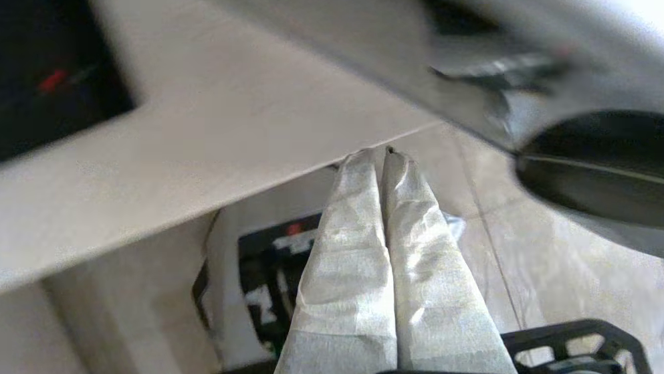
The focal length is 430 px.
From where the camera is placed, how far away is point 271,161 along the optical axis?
355mm

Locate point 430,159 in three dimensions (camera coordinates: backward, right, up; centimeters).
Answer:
(-106.8, 24.6, 6.8)

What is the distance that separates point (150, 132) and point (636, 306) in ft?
4.233

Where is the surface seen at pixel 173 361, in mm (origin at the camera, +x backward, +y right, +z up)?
(-1275, -468, -518)

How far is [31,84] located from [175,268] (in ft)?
3.075

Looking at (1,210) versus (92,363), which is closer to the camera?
(1,210)

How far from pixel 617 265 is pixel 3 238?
1.282 metres

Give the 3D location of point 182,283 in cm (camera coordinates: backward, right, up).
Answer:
(-121.8, -42.1, -27.2)

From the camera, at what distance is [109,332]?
49.71 inches

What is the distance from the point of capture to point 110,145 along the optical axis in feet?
1.167

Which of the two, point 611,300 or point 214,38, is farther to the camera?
point 611,300

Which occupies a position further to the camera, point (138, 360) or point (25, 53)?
point (138, 360)

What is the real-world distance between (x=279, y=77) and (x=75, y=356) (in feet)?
4.199

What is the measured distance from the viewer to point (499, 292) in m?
1.141

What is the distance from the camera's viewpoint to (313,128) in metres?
0.351

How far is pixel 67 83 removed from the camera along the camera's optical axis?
34.7 centimetres

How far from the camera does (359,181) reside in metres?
0.102

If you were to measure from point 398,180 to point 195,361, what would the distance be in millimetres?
1345

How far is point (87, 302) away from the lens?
1243 mm

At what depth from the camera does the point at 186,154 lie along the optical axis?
1.168 ft

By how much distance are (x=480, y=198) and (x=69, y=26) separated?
3.153 feet
